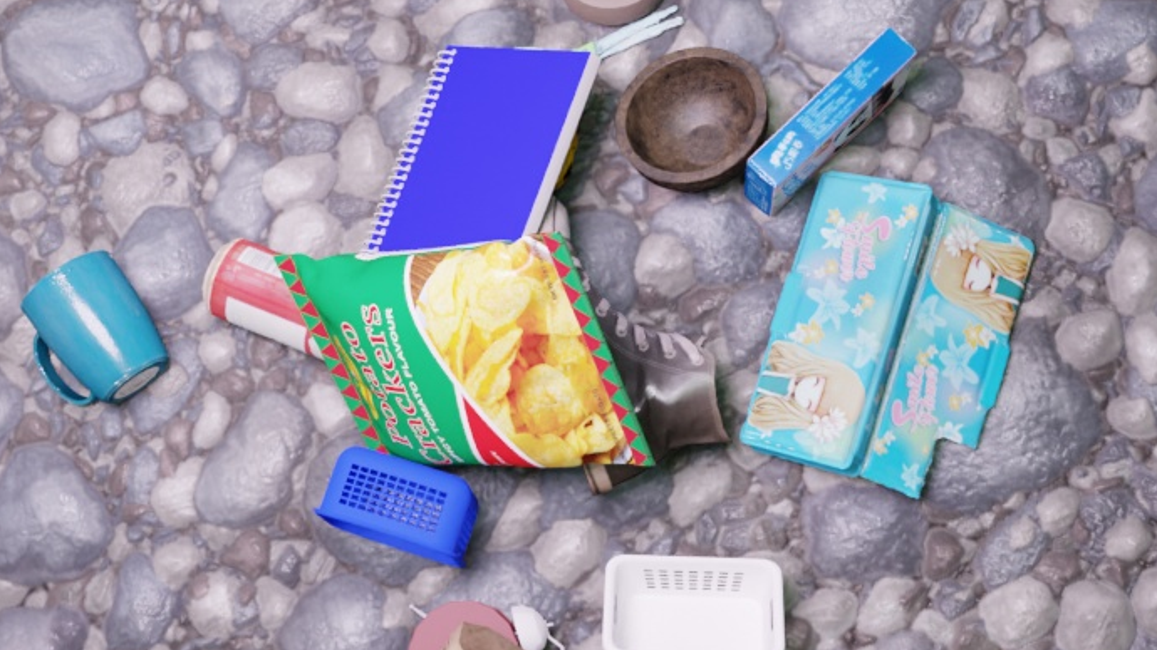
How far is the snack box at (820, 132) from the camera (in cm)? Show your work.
Edge pixels: (747, 199), (911, 44)
Actual span ≈ 17.5 cm
Span in pixels = √((911 − 747)² + (199 − 44)²) = 226 px
Focal length ≈ 1540 px
Depth = focal length × actual span ÷ span in pixels = 1540 × 17.5 ÷ 226 = 119.2 cm
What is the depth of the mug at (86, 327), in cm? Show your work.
Edge pixels: (52, 269), (130, 398)
Actual span ≈ 12.1 cm
Span in pixels = √((130 − 52)² + (398 − 269)²) = 151 px
Depth = focal length × actual span ÷ span in pixels = 1540 × 12.1 ÷ 151 = 123.4 cm
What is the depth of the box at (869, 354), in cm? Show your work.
Edge pixels: (925, 185), (836, 472)
Actual span ≈ 22.8 cm
Span in pixels = √((925 − 836)² + (472 − 185)²) = 300 px
Depth = focal length × actual span ÷ span in pixels = 1540 × 22.8 ÷ 300 = 117.0 cm
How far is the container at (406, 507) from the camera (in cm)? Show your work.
Edge pixels: (327, 482), (473, 530)
Actual span ≈ 11.6 cm
Span in pixels = √((473 − 327)² + (530 − 482)²) = 154 px
Depth = focal length × actual span ÷ span in pixels = 1540 × 11.6 ÷ 154 = 116.0 cm
